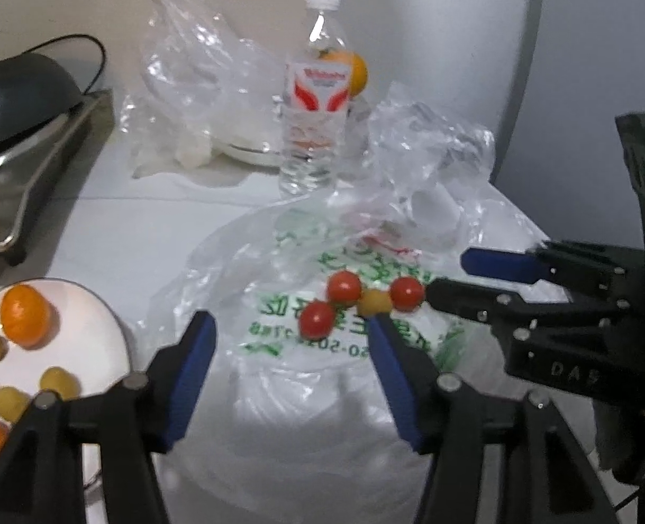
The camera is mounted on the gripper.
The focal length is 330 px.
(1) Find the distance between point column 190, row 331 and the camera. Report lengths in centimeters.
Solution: ~10.0cm.
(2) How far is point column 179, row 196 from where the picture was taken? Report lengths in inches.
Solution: ~13.3in.
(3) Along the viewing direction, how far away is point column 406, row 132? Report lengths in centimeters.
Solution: ~27.6cm.
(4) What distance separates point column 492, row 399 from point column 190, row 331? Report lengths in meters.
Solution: ~0.095m.
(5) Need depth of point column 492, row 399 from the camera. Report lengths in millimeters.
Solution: ~75mm.
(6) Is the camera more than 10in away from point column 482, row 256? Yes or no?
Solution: No.
